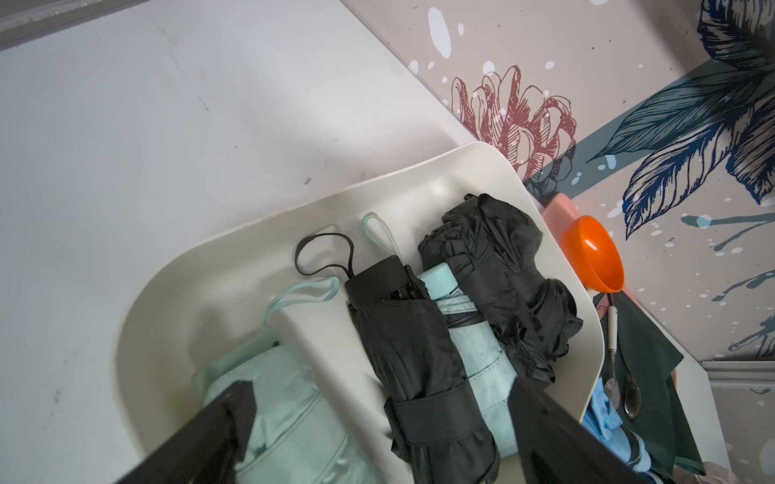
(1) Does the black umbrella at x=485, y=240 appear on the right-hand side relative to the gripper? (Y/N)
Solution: Y
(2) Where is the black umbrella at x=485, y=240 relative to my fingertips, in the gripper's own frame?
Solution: right 101 mm, down 36 mm, forward 174 mm
